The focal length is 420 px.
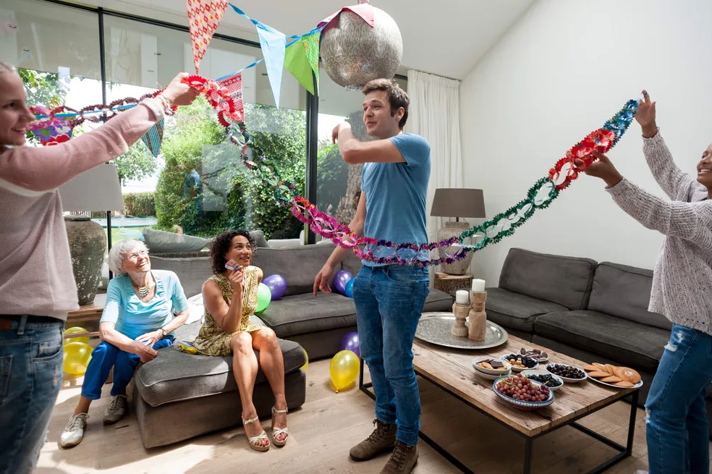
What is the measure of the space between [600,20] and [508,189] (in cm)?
168

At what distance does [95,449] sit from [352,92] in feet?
12.8

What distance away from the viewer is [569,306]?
3.51 meters

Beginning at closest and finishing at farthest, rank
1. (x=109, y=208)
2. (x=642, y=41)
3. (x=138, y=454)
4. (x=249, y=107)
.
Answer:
(x=138, y=454), (x=109, y=208), (x=642, y=41), (x=249, y=107)

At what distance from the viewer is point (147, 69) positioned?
11.7ft

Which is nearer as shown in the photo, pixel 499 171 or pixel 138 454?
pixel 138 454

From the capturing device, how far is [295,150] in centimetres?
438

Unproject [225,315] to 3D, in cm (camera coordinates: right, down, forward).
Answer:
(-71, 43, 225)

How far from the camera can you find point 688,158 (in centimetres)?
311

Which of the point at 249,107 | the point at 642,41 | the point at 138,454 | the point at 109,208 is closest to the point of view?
the point at 138,454

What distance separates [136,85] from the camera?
11.5ft

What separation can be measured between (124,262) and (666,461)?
2.63m

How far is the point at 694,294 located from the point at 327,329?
230 centimetres

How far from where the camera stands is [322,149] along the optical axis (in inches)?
177

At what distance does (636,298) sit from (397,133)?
8.22ft

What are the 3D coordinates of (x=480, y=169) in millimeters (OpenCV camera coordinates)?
(1440, -777, 4811)

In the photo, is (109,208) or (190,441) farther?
(109,208)

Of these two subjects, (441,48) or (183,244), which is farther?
(441,48)

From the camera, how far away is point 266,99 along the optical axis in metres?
4.12

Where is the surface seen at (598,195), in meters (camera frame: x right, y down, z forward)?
(2.14, -0.36, 3.67)

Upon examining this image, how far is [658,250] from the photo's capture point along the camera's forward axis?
3254 millimetres

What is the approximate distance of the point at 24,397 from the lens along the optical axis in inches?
39.4

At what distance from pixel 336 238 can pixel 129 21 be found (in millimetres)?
3122
